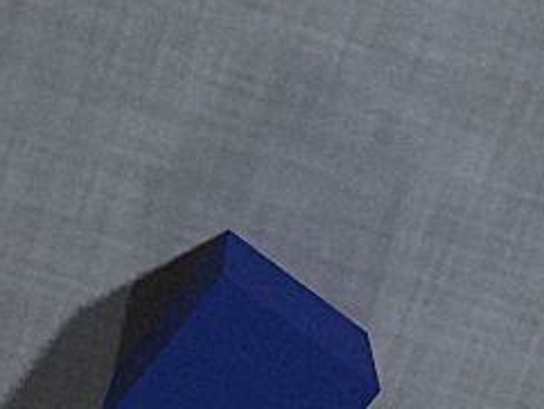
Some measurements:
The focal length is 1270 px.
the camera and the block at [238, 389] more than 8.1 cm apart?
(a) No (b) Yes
b
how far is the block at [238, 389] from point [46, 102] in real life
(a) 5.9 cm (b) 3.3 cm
a
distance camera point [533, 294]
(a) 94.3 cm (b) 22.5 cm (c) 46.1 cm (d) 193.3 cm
b
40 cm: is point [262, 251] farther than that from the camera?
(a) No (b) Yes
a
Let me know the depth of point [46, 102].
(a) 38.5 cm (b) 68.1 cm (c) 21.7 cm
c
